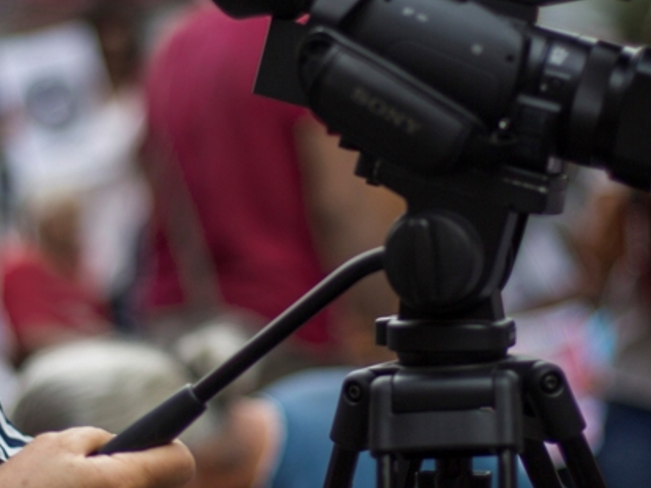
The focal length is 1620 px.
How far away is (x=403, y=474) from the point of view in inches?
56.3

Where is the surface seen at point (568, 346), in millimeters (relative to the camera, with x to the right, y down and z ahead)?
(727, 308, 4891)

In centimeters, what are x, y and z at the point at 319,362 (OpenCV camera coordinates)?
(-1, 24, 330)

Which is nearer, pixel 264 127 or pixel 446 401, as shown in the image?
pixel 446 401

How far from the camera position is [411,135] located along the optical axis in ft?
4.33

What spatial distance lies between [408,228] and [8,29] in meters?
14.0

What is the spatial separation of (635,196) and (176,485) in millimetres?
2843

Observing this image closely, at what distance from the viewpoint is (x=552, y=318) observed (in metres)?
4.76

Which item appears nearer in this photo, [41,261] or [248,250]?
[248,250]

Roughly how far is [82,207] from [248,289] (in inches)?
126

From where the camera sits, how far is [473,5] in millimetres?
1364

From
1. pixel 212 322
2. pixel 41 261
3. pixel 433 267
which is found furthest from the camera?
pixel 41 261

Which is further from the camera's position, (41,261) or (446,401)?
(41,261)

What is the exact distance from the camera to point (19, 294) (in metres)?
5.85

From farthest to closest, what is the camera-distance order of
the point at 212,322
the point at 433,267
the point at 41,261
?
the point at 41,261 → the point at 212,322 → the point at 433,267

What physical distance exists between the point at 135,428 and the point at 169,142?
2013 millimetres

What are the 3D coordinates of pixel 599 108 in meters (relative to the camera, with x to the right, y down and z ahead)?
(0.22, -0.11, 1.33)

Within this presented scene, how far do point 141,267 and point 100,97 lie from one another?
2556mm

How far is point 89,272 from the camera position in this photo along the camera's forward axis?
628cm

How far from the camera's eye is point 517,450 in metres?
1.34

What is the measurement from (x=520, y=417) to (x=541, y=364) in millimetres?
69

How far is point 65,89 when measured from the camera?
7.24 meters

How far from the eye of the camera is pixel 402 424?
136 centimetres
